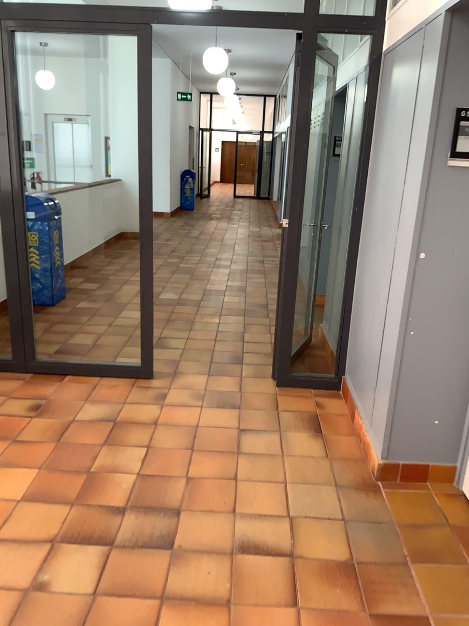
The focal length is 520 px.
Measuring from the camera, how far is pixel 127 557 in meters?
2.10

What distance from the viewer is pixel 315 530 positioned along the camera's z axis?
230 centimetres

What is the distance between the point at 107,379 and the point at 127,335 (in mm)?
839

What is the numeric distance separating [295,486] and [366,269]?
137 cm

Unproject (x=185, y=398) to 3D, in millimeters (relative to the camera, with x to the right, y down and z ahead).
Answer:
(-318, 613, 3477)

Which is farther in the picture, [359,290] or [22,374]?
[22,374]

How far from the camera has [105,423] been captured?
10.2ft

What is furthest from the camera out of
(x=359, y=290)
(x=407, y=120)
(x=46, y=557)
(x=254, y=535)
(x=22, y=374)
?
(x=22, y=374)

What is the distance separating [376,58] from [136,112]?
6.62 feet

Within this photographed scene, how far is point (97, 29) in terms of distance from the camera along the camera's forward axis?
10.4ft

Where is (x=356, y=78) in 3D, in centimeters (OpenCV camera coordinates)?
(76, -140, 321)

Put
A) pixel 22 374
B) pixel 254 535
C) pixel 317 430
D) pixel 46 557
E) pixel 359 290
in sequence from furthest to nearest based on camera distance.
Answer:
pixel 22 374, pixel 359 290, pixel 317 430, pixel 254 535, pixel 46 557

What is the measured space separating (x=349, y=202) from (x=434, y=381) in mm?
1435

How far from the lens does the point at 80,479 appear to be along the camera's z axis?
8.41ft

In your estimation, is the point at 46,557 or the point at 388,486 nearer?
the point at 46,557

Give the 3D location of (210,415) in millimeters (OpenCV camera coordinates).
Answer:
(-146, 682, 3264)

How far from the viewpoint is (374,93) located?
119 inches

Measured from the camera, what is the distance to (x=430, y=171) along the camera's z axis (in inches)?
89.9

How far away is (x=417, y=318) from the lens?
2453 millimetres

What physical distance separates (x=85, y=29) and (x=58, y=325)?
8.12 feet

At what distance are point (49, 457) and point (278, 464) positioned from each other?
1.20 m

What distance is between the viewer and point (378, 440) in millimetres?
2691

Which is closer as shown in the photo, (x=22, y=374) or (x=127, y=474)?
(x=127, y=474)
